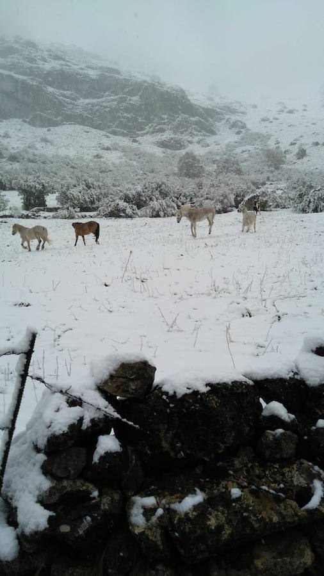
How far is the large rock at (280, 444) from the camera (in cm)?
249.6
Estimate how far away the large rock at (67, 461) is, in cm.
212.5
